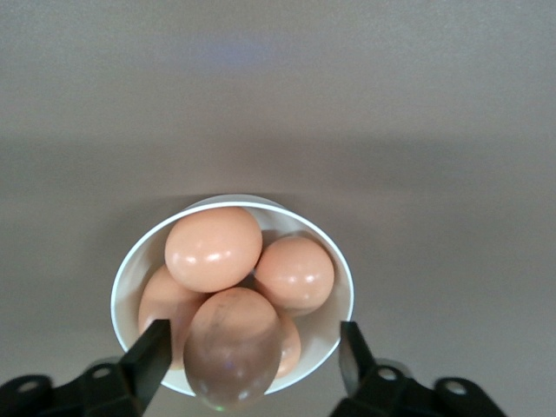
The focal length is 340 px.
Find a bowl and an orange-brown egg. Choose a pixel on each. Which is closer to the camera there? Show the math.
Bowl: pixel (319, 326), depth ≈ 18.0 cm
Orange-brown egg: pixel (232, 352), depth ≈ 13.4 cm
Compare the depths: 13.4 < 18.0
Closer: orange-brown egg
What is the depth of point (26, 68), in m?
0.16
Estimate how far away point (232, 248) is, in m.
0.15
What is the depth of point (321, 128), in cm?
18.3
